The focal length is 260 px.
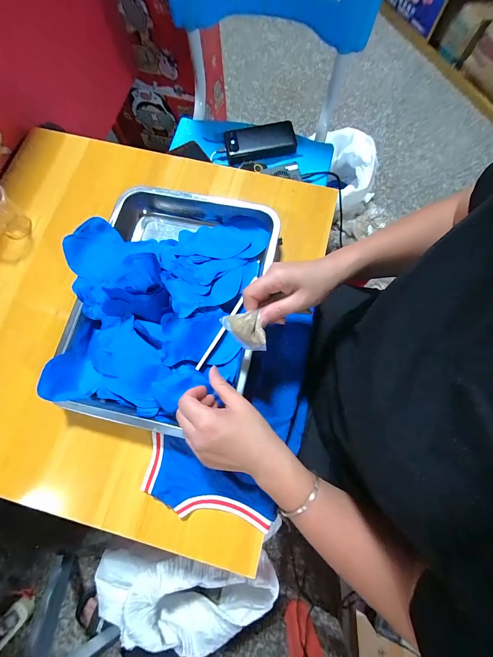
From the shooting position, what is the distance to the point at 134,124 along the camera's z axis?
1.114 meters

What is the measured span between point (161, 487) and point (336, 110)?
2175 millimetres

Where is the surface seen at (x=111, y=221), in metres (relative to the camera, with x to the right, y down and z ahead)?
(-0.243, -0.194, 0.474)

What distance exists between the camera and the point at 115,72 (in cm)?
95.1

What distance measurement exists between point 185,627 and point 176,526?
1.407 ft

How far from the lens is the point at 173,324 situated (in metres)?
0.352

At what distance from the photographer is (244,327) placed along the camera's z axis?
29.6cm

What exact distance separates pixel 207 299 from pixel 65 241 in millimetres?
230

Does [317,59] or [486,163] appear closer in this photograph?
[486,163]

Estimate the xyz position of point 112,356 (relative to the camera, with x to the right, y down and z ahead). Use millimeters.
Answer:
(-189, 40, 372)

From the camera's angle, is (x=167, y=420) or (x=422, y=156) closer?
(x=167, y=420)

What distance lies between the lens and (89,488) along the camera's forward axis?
1.197ft

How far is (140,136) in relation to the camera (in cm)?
115.7

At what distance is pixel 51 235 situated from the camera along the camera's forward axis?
0.491 meters

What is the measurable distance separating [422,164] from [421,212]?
1.610 metres

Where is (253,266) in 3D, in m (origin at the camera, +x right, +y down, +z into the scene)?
(0.011, -0.099, 0.425)

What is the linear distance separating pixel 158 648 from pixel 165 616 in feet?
0.206

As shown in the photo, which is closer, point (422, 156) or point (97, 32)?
point (97, 32)

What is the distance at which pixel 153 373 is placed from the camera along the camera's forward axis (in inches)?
13.22

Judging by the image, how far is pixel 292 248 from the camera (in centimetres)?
47.9

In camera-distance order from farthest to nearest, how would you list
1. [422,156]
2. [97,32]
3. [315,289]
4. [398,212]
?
[422,156] > [398,212] > [97,32] > [315,289]

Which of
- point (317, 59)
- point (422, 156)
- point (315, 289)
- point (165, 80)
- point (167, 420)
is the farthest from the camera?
point (317, 59)

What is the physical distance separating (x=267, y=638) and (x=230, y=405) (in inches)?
36.48
